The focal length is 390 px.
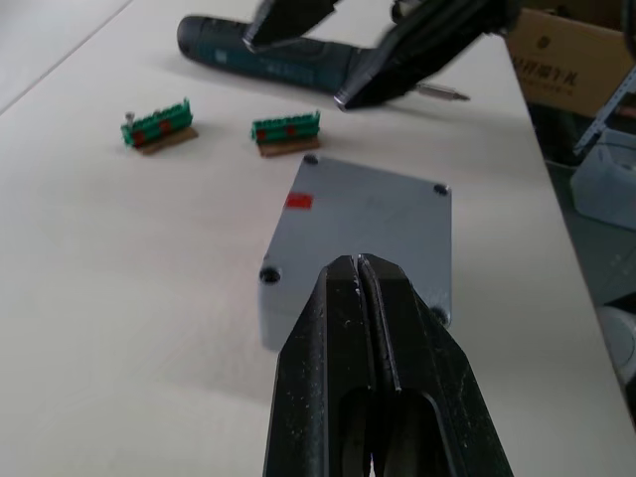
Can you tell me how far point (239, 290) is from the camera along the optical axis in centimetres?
20.2

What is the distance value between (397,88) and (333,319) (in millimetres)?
116

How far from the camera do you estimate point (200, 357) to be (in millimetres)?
178

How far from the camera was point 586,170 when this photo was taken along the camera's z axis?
1220 mm

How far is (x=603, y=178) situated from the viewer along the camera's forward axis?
3.716 feet

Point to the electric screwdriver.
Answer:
[269, 55]

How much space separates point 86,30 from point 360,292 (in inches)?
15.70

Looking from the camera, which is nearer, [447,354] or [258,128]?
[447,354]

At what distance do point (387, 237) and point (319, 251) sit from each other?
29 millimetres

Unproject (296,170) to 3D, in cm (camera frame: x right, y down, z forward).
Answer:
(-1.5, -4.5, 26.3)

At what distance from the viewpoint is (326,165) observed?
0.184m

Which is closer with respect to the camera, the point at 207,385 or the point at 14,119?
the point at 207,385

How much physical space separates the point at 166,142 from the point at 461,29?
0.196 metres

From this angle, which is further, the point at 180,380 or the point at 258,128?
the point at 258,128

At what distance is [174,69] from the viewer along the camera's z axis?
32.2 centimetres

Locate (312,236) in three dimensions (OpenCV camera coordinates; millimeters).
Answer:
(-2, 0, 157)

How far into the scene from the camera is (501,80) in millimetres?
365

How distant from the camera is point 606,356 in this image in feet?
0.667
